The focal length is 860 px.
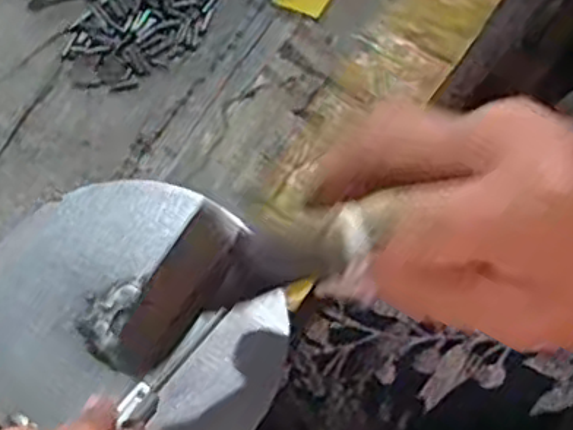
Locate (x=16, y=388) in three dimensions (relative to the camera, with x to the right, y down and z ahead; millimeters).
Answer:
(-106, 68, 323)

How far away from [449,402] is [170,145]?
199mm

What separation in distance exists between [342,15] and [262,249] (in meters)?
0.196

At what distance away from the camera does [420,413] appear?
1.501 feet

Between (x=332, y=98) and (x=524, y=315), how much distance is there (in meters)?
0.149

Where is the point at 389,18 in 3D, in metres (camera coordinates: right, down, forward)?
(0.045, -0.089, 0.424)

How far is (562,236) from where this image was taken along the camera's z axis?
0.273 metres

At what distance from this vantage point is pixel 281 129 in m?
0.393

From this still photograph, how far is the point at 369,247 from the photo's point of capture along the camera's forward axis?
252 mm

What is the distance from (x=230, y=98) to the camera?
396 mm

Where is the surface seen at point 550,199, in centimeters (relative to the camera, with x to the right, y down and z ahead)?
(7.3, -0.3, 26.4)

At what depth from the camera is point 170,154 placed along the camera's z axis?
0.381 m

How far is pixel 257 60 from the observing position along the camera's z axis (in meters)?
0.408

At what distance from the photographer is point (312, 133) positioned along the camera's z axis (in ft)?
1.288

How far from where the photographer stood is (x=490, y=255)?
0.267 metres
